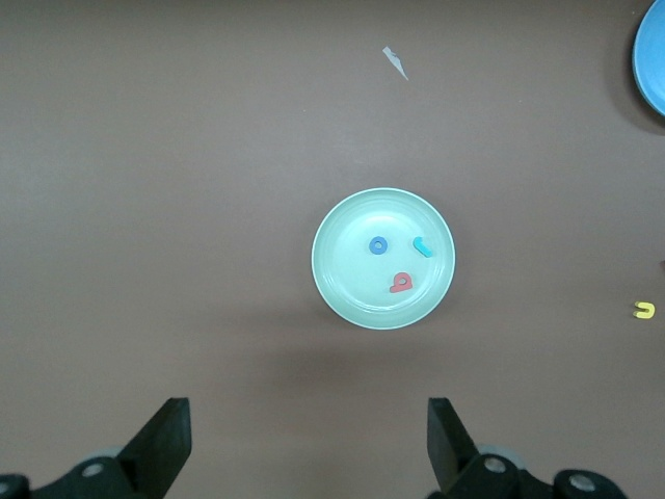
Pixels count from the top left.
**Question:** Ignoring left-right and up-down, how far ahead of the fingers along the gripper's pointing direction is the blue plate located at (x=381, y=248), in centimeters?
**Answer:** 41.2 cm

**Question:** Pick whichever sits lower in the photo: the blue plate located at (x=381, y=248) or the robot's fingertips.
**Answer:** the robot's fingertips

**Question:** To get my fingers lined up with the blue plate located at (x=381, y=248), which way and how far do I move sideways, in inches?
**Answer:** right by 2.9 in

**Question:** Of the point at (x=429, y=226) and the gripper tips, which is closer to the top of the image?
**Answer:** the point at (x=429, y=226)

